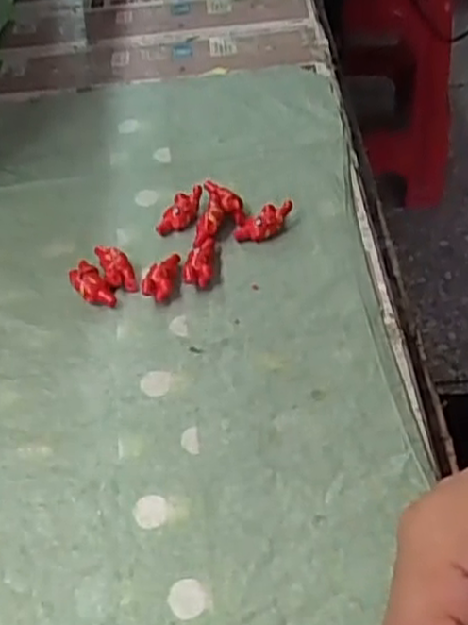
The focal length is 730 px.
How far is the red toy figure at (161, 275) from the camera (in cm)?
45.2
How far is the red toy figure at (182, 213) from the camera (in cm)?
49.0
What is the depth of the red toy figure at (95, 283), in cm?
45.3
